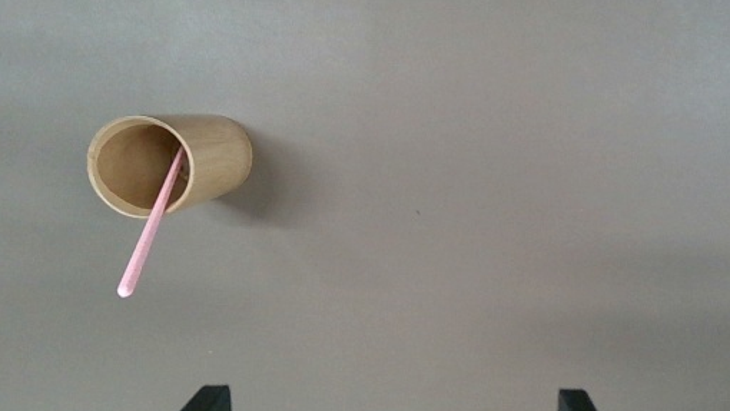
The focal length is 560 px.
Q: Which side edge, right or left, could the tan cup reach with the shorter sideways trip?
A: left
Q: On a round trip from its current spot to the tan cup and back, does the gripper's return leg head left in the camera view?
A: no
